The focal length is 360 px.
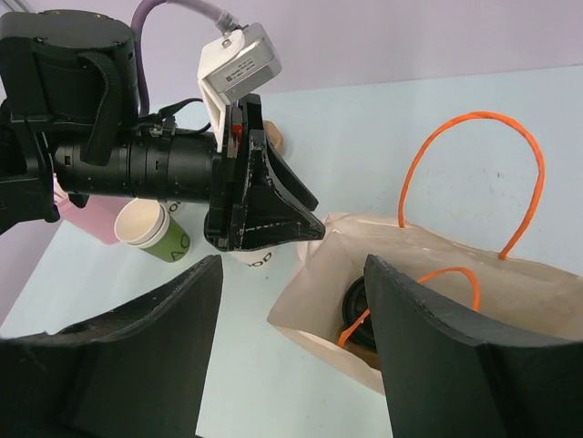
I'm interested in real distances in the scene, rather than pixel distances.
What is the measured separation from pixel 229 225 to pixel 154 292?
0.539ft

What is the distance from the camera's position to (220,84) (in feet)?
0.669

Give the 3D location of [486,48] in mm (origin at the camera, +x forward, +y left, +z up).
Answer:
(640, -361, 310)

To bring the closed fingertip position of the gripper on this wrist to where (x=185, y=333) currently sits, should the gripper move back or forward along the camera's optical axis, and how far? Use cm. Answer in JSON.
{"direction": "back", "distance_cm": 5.1}

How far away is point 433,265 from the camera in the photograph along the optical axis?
0.314 meters

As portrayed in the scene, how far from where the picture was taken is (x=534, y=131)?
571 mm

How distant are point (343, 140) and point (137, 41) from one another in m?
0.524

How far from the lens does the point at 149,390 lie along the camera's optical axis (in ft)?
0.247

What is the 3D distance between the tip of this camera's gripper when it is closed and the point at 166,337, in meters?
0.072

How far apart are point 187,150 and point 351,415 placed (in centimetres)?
40.2

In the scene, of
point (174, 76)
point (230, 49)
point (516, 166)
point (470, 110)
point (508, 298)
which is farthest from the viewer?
point (174, 76)

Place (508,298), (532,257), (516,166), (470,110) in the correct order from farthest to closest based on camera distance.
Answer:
(470,110)
(516,166)
(532,257)
(508,298)

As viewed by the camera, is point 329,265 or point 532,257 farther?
point 532,257

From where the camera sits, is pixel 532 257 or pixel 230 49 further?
pixel 532 257

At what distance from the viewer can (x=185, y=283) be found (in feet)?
0.347

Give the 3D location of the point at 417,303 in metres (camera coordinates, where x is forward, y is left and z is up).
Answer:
(0.090, -0.032, -0.022)

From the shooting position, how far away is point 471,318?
0.079 meters

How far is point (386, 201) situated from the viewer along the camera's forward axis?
23.37 inches

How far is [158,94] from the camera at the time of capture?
0.967 metres

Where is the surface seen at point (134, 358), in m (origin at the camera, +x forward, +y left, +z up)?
(0.069, 0.031, -0.028)

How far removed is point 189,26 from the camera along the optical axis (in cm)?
75.1

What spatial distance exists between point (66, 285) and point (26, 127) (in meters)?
0.654

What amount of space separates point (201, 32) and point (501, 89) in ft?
2.009

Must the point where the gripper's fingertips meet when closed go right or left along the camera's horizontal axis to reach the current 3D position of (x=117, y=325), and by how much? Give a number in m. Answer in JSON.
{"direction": "left", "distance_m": 0.036}

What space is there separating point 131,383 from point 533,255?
551 millimetres

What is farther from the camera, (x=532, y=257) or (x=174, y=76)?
(x=174, y=76)

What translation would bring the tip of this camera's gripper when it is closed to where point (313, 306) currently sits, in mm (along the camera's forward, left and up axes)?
(177, -22, -65)
